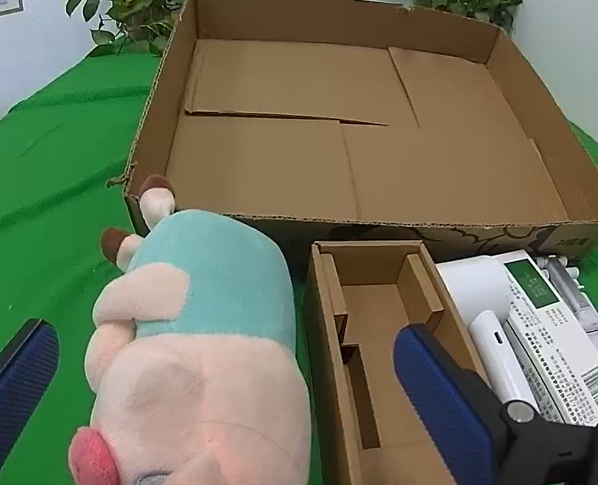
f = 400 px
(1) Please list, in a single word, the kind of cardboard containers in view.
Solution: Boxes
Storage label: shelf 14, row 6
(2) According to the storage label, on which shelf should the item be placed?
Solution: Shelf 14
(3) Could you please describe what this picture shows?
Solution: A pink and turquoise plush toy lies on a green cloth beside open cardboard boxes and several white items, with dark blue gripper fingers at the edges.
(4) The spot at pixel [460, 296] — depth? Round it. Use a full sentence.
Solution: From the lens, the spot at pixel [460, 296] is about 0.24 metres away.
(5) Distance of the narrow open cardboard box at [385, 341] from the lens? Round it. Use a full sentence.
Solution: The camera sees the narrow open cardboard box at [385, 341] at a depth of 0.23 metres.
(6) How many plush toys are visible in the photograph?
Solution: There is one plush toy visible.
